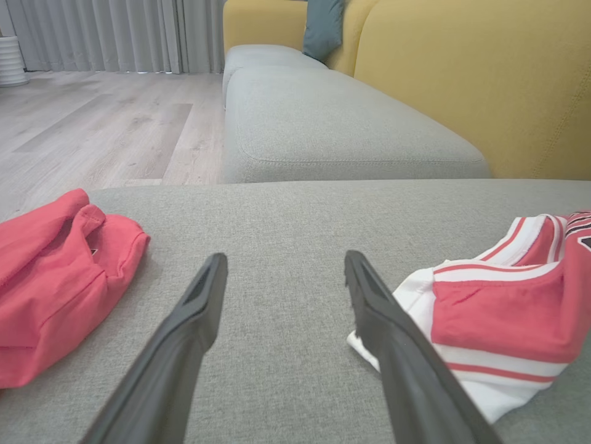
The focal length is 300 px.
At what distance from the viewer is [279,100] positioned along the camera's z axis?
80.9 cm

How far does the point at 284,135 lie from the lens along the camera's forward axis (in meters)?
0.611

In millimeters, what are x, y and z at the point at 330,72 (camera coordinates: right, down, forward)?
(155, -656, 1350)

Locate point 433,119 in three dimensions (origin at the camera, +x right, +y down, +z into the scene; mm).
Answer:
(402, -298, 897)

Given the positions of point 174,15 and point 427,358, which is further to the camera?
point 174,15

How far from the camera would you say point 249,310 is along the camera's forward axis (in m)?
0.209

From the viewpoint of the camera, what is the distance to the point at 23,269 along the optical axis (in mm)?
191

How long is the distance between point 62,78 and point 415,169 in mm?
3414

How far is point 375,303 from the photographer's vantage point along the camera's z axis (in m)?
0.081

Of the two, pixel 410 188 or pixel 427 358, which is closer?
pixel 427 358

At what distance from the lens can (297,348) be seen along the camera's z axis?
0.616 ft

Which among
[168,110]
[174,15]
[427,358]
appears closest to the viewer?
[427,358]

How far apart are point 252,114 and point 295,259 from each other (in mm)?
577

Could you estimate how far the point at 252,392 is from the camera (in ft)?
0.535

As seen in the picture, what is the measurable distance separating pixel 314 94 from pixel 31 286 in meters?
0.847

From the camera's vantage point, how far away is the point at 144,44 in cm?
305.7

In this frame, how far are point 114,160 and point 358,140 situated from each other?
1146 mm
